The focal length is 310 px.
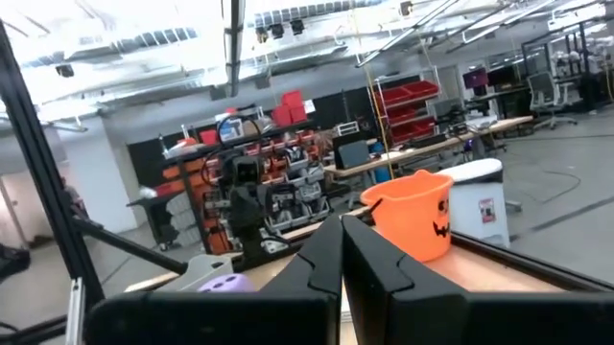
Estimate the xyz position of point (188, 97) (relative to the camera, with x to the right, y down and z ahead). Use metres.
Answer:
(-1.781, -1.148, 4.595)

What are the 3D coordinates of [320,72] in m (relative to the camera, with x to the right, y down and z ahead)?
(0.198, -1.606, 4.872)

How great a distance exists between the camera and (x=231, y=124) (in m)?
2.47

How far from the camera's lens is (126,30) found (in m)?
3.57

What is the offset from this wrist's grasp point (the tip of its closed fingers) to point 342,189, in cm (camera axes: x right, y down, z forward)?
(43.4, 17.3, 388.5)

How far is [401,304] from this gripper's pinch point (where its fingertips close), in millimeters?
56

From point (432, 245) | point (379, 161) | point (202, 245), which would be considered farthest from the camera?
point (202, 245)

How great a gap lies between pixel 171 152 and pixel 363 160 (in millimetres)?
1580

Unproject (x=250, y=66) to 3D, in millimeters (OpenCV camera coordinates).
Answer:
(-861, -1617, 4639)

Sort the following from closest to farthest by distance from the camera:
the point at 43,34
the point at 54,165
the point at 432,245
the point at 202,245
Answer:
the point at 432,245 < the point at 54,165 < the point at 202,245 < the point at 43,34

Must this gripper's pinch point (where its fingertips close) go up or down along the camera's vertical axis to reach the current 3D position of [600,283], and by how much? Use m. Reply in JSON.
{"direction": "down", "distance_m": 0.108}

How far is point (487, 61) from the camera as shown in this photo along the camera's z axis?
510.1 cm

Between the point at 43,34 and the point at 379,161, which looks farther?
the point at 43,34

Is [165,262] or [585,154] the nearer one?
[165,262]

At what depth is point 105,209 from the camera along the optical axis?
4510 millimetres

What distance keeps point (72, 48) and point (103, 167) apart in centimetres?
169.8

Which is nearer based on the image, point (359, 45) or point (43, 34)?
point (43, 34)

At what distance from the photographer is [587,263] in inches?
68.63

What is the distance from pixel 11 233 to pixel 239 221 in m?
5.04

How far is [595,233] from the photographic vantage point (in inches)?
78.91

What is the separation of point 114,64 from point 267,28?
2037mm

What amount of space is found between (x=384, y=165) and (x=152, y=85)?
3.52 meters

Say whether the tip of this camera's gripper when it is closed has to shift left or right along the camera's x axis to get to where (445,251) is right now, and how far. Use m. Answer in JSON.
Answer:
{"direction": "right", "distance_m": 0.236}

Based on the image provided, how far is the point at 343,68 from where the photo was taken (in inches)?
193.24

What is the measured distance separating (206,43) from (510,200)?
12.943ft

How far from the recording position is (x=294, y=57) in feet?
15.44

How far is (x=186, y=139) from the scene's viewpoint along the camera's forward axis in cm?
270.1
